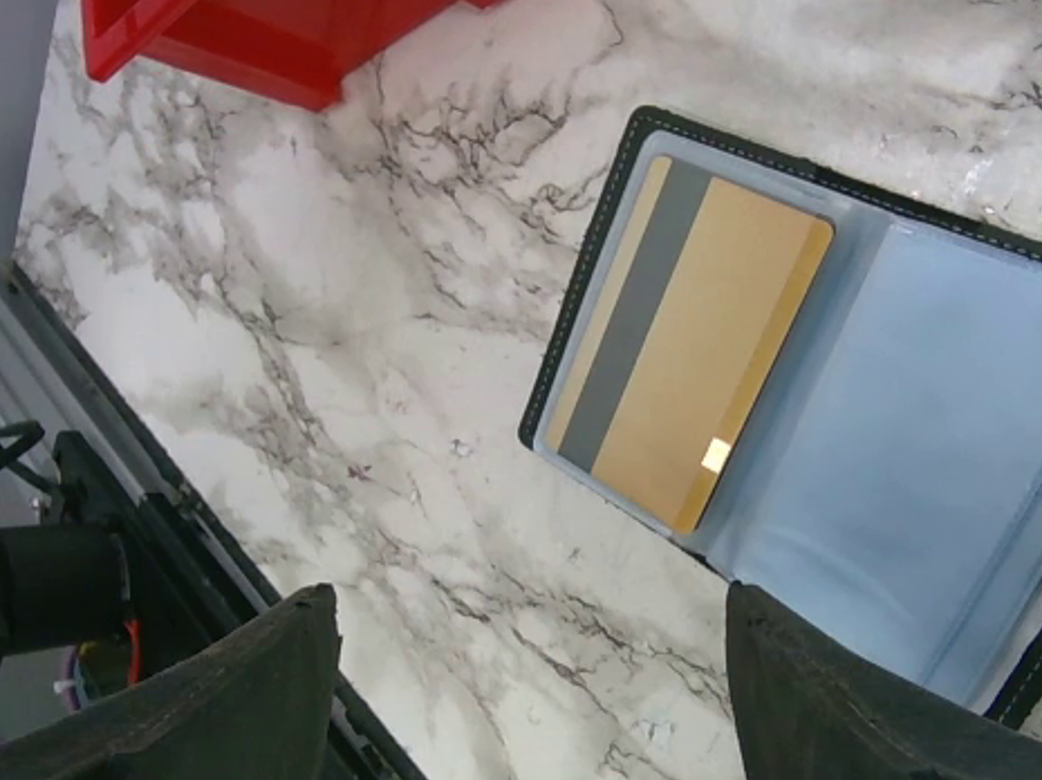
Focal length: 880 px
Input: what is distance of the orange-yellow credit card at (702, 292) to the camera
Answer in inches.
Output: 8.8 inches
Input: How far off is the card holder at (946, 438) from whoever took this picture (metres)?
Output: 0.191 metres
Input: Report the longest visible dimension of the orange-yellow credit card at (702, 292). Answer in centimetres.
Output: 8.5 centimetres
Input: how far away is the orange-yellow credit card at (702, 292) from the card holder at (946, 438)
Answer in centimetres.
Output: 7.0 centimetres
